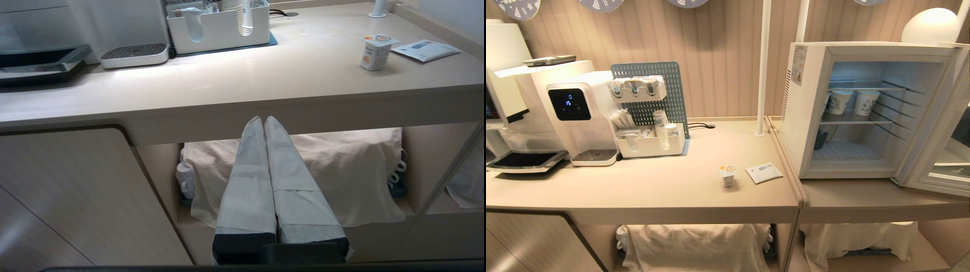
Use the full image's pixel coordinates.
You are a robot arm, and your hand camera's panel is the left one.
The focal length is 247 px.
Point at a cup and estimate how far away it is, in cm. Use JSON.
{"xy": [376, 52], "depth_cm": 52.8}
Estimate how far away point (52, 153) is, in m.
0.586
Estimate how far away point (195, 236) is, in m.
0.896
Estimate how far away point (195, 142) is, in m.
0.879
